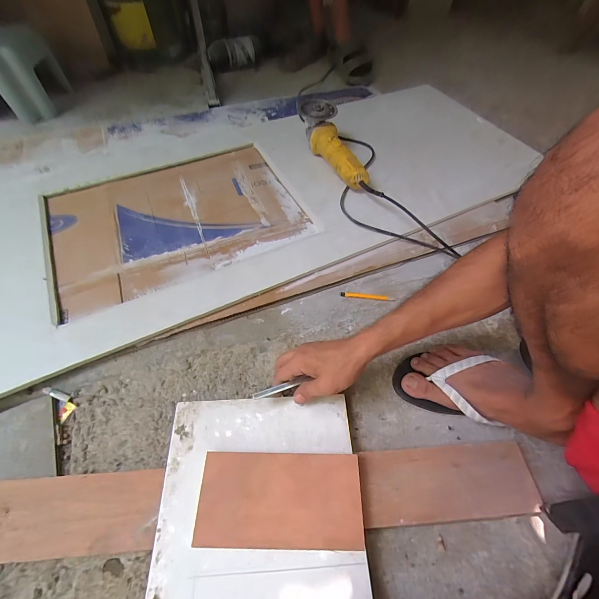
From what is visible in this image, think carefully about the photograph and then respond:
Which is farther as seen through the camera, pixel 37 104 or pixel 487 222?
pixel 37 104

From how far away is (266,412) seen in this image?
0.454 meters

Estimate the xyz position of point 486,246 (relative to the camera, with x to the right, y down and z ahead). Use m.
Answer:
(0.227, -0.064, 0.371)

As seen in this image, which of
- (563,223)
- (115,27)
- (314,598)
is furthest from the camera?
(115,27)

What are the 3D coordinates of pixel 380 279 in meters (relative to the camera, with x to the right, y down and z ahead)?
(0.168, -0.042, 0.635)

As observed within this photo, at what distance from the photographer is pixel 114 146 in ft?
2.707

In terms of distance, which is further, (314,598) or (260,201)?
(260,201)

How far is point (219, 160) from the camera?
0.808 meters

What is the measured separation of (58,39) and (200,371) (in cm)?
114.0

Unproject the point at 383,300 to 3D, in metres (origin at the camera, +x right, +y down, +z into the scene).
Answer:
(0.166, 0.001, 0.602)

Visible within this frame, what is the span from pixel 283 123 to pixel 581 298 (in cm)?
91.8

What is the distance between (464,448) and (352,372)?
0.678ft

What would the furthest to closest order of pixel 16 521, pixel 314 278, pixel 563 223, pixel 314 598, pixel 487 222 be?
1. pixel 487 222
2. pixel 314 278
3. pixel 16 521
4. pixel 314 598
5. pixel 563 223

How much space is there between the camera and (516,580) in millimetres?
382

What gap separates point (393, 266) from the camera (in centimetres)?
64.7

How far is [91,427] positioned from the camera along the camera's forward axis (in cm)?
47.1

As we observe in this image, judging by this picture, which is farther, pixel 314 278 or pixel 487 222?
pixel 487 222

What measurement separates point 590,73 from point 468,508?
6.542ft

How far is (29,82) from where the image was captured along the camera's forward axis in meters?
0.846

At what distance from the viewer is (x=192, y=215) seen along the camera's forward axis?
708mm

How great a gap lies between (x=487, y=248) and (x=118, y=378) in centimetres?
58.2

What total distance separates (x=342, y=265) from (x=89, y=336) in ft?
1.594

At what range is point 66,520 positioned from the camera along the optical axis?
1.249 feet
